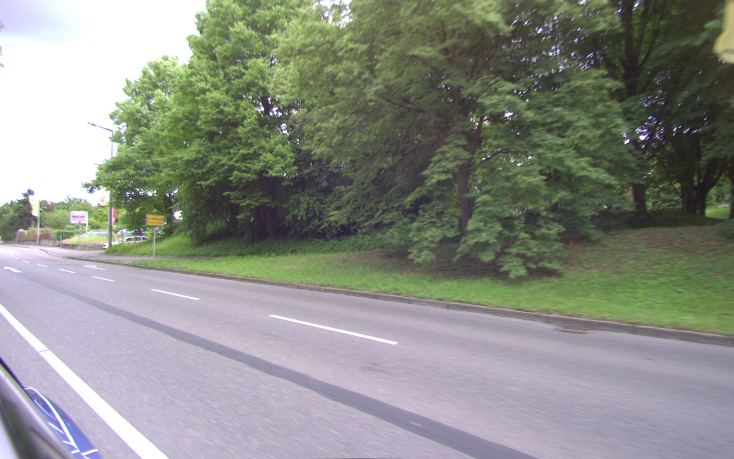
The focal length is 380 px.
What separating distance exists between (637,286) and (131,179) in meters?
32.5

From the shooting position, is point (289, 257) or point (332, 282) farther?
point (289, 257)

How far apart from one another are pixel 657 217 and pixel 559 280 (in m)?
10.9

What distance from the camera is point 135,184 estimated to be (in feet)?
120

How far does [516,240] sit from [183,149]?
1754 centimetres

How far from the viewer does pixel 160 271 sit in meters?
18.6

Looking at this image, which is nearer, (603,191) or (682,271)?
(682,271)

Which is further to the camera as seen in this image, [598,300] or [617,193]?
[617,193]

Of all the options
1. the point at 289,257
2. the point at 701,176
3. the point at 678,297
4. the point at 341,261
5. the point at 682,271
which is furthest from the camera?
the point at 701,176

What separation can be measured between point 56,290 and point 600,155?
16.5 m

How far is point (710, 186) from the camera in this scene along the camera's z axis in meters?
26.7

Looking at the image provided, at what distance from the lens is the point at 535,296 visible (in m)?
8.22

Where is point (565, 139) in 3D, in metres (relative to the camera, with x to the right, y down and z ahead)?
(5.03, -2.12, 9.37)

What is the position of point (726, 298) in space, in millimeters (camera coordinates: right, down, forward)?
(7082, 1324, 7394)

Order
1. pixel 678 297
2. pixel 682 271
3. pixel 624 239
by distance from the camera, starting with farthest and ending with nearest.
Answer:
pixel 624 239, pixel 682 271, pixel 678 297

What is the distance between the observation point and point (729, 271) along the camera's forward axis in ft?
28.3

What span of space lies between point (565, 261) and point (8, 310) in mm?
13110

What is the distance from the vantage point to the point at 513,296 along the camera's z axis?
8.17 metres

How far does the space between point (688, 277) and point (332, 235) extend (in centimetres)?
1643

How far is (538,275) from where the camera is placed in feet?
33.4

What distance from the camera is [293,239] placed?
81.7 feet

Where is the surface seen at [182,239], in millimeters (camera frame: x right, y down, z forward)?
(-14234, 870, 30374)

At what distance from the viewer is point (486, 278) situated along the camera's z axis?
10.7 meters
